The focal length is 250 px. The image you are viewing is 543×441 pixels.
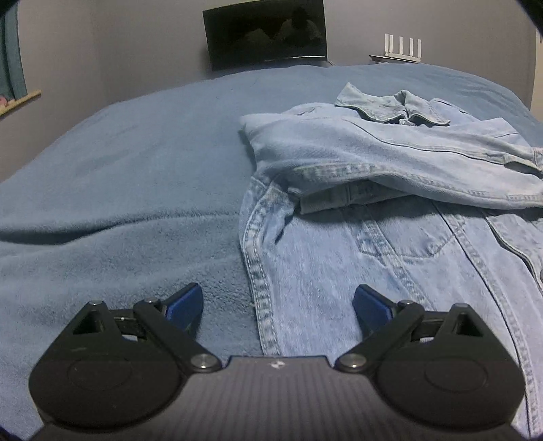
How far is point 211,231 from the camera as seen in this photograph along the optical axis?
20.3 centimetres

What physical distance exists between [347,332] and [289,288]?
4.5 cm

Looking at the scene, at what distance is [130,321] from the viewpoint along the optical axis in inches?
3.23

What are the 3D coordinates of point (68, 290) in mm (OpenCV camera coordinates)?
(-158, 50, 137)

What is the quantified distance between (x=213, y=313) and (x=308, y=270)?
0.068 meters

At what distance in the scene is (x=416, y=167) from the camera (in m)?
0.218

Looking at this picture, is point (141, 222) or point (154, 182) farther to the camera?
point (154, 182)

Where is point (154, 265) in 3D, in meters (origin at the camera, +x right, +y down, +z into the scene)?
(-0.091, 0.030, 0.171)

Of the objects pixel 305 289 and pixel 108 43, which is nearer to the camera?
pixel 305 289

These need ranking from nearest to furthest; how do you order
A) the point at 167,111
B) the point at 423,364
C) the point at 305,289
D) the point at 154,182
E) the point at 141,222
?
the point at 423,364
the point at 305,289
the point at 141,222
the point at 154,182
the point at 167,111

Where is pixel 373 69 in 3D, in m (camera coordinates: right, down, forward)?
(0.344, -0.550, 0.725)

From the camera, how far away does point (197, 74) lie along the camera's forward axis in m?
1.564

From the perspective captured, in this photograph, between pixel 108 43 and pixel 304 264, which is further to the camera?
pixel 108 43

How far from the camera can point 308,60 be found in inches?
57.57

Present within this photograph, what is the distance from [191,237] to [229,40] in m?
1.699

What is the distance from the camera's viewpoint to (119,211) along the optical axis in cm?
20.6

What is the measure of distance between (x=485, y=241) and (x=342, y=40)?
5.954 feet

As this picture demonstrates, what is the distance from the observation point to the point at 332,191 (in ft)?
0.701

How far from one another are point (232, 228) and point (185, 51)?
6.183ft

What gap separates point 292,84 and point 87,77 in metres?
1.977

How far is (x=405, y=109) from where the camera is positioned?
0.393 m

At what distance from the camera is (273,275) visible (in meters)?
0.159

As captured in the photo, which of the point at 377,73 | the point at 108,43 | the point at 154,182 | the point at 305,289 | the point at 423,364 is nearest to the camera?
the point at 423,364
